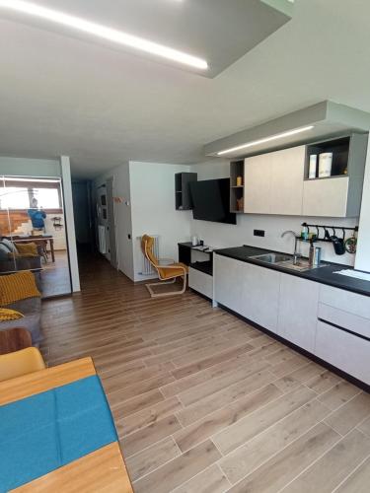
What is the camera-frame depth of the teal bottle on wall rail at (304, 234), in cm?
302.0
